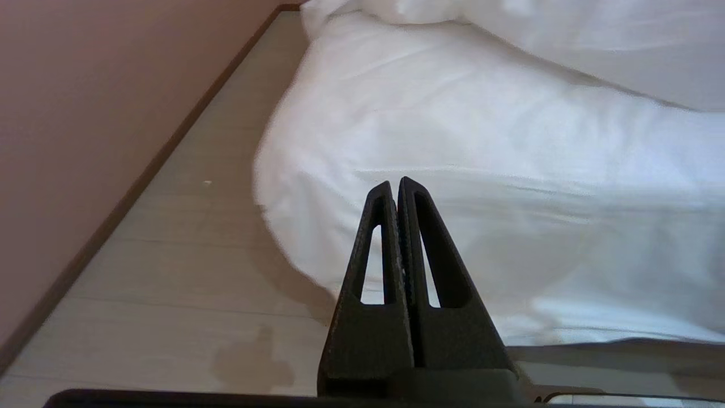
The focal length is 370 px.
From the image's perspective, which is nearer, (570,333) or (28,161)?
(570,333)

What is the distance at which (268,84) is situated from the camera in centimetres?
163.7

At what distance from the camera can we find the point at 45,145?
2.956 ft

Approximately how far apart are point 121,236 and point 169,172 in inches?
11.07

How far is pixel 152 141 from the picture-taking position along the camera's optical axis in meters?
1.261

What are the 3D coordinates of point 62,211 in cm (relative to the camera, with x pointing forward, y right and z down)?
(95.3, -78.1, 0.0)

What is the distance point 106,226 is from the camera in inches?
42.56

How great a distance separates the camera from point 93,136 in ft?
3.377

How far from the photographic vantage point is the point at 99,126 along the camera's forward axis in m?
1.048

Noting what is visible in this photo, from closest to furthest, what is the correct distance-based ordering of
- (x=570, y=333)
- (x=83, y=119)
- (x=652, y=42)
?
(x=652, y=42) → (x=570, y=333) → (x=83, y=119)

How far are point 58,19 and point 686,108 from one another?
4.217ft

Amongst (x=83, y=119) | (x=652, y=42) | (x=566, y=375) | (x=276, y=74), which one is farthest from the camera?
(x=276, y=74)

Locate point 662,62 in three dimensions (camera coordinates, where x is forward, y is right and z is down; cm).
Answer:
(39.3, 32.0, -15.9)

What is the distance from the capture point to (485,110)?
437 mm

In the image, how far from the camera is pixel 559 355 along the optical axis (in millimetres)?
789

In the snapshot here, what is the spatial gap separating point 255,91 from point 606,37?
143.7 cm

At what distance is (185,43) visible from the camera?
1.407 m

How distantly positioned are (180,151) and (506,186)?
1.267 m

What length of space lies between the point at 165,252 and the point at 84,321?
243mm

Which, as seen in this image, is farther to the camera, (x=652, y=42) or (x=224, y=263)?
(x=224, y=263)

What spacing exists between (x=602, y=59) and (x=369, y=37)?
0.340 m

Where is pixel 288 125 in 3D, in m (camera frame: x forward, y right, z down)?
(0.470, -0.096, -0.109)

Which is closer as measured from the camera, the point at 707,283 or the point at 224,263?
the point at 707,283
